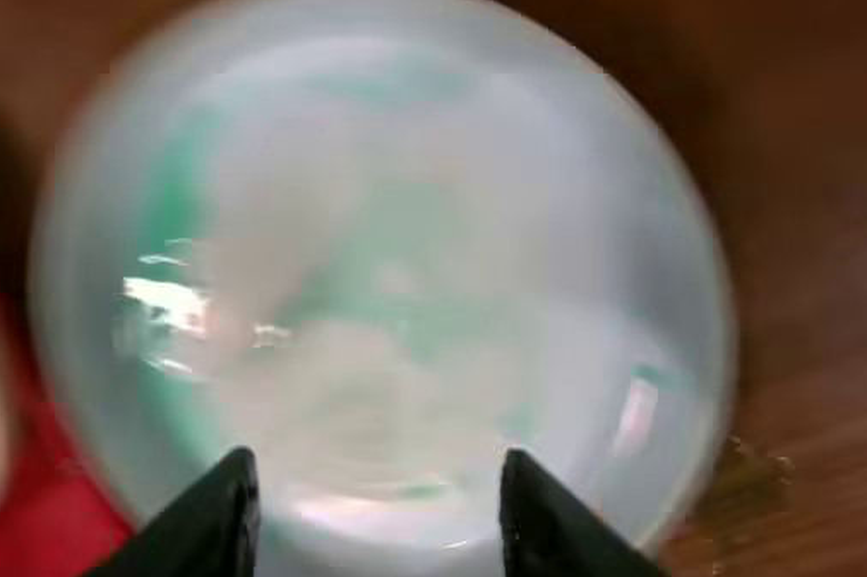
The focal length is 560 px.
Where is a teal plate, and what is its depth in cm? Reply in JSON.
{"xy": [384, 255], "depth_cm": 15.7}
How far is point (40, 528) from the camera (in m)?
0.22
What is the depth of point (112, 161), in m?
0.17
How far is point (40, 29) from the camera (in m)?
0.18
